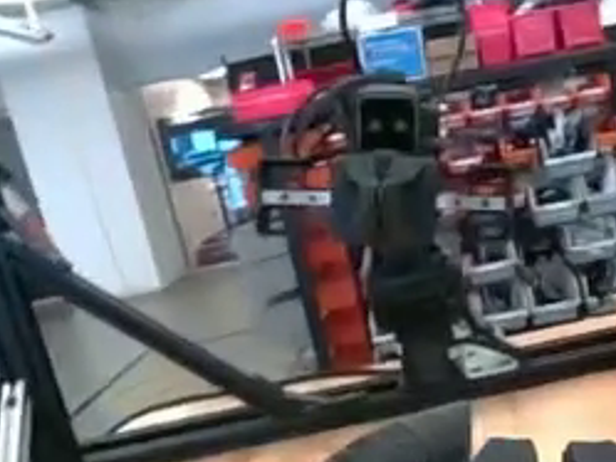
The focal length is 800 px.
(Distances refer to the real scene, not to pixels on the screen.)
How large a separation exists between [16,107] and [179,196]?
1.07 metres

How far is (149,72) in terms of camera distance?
5.12 m

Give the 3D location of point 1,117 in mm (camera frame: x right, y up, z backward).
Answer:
(-1759, 647, -5277)

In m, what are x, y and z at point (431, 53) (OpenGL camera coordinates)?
(0.385, 0.540, -2.486)

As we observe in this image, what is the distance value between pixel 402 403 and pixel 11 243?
1.219 feet

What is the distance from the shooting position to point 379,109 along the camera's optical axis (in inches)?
23.84

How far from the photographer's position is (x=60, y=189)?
208.86 inches

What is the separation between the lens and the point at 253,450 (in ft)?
2.47

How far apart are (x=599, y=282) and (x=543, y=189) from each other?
1.078 feet

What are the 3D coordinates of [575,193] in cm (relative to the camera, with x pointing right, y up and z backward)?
(79.0, 11.5, -230.2)

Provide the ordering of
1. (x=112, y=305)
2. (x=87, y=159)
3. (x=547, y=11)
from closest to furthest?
(x=112, y=305)
(x=547, y=11)
(x=87, y=159)

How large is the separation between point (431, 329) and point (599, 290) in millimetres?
1704

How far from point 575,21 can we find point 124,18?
11.031 feet

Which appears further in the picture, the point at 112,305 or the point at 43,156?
the point at 43,156

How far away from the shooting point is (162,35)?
508.1 cm

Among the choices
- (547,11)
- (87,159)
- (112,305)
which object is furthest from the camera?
(87,159)

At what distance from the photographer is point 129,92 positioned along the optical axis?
515.8 cm

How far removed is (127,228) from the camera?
5.26m

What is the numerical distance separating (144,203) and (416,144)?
4.75 m

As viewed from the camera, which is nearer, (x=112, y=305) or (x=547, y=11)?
(x=112, y=305)

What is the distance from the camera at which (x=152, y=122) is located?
5187 mm

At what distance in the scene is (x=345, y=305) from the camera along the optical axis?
9.510 ft
